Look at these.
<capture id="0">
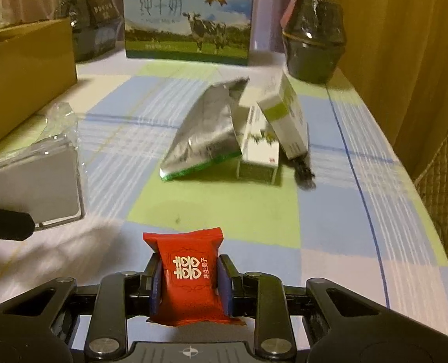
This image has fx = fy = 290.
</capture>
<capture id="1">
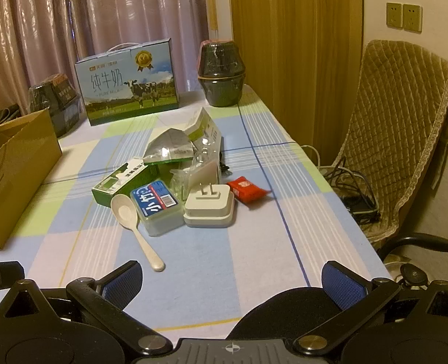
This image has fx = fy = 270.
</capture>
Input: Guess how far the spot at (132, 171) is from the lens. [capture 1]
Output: About 0.446 metres
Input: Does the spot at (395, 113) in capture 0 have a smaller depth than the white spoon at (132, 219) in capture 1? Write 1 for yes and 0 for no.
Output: 0
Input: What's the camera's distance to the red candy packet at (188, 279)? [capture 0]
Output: About 0.122 metres
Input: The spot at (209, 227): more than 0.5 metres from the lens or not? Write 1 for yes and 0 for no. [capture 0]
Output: 0
